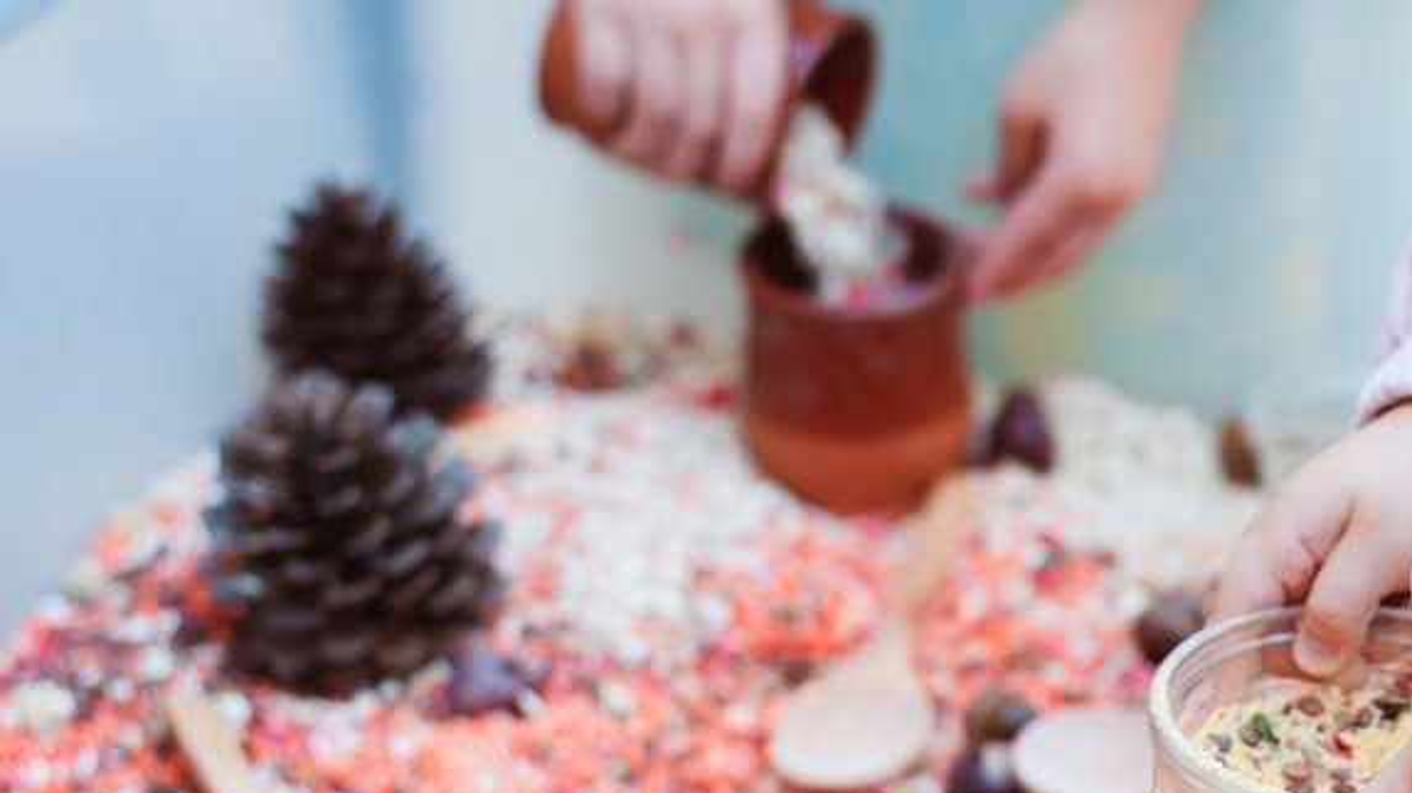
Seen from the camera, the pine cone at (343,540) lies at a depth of 35.3 inches.
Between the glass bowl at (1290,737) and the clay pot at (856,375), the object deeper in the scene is the clay pot.
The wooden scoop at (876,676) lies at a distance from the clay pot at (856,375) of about 5.8 inches.
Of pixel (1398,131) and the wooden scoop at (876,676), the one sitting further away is pixel (1398,131).
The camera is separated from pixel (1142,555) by 40.1 inches.
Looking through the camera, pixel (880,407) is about 41.0 inches away.
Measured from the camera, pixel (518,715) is 35.5 inches away.
